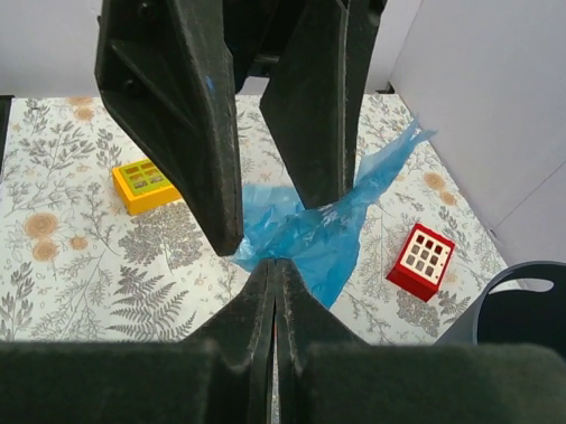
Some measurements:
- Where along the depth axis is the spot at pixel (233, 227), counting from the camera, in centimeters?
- 13.2 centimeters, roughly.
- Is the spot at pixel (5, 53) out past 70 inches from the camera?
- No.
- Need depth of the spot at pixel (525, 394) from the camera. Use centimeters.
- It's 3.2 centimeters away.
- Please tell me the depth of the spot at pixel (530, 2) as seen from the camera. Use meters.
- Somewhere near 0.609 meters.
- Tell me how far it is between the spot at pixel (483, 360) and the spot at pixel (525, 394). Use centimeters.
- Roughly 0.3 centimeters in a straight line.
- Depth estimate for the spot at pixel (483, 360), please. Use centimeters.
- 3.3 centimeters, roughly.
